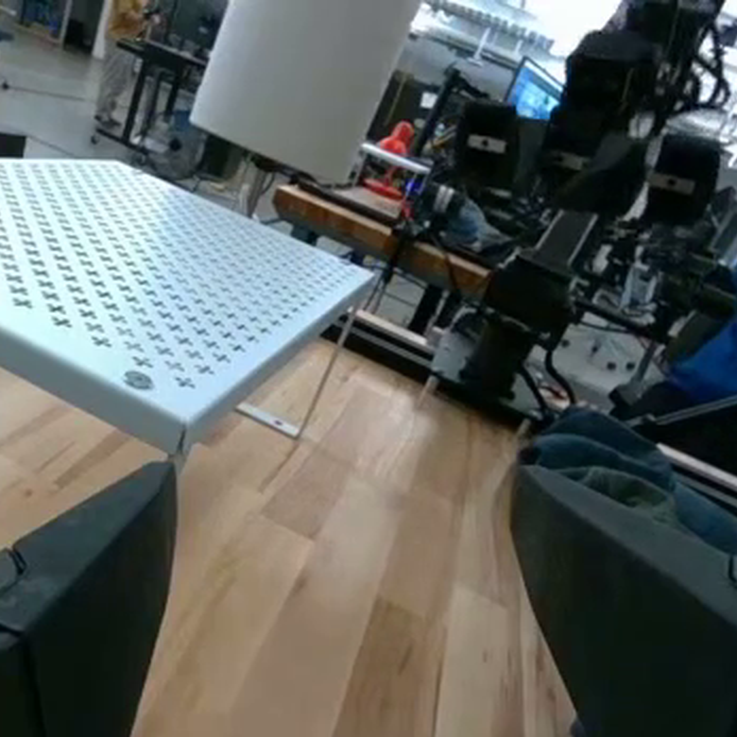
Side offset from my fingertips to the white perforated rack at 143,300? Left by 0.069 m.
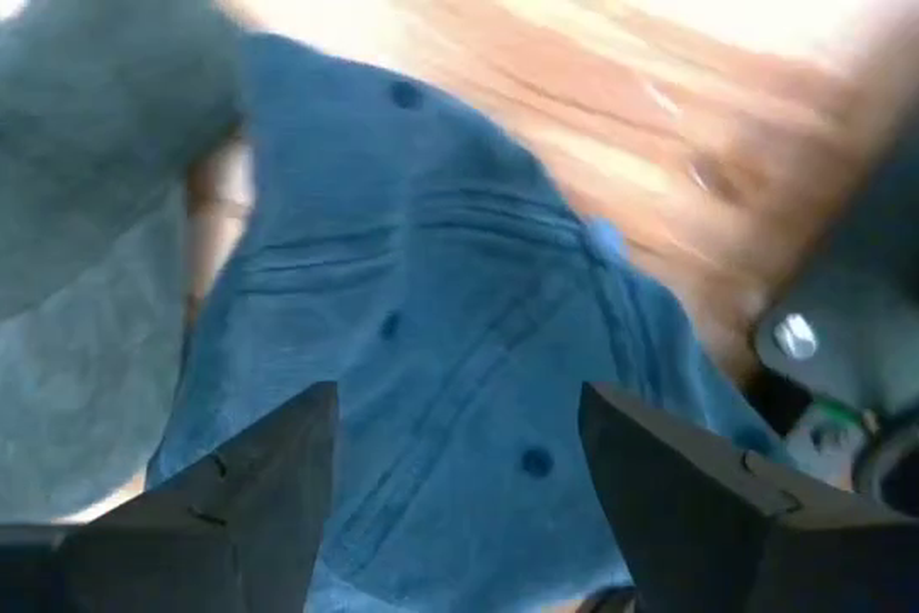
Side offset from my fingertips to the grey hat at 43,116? Left by 0.137 m.
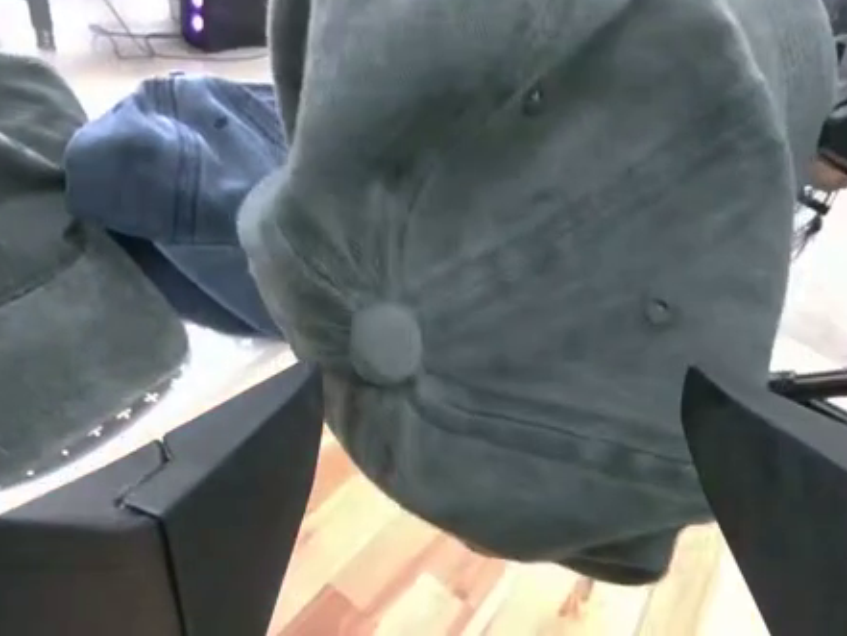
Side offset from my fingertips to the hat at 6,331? Left by 0.199 m.
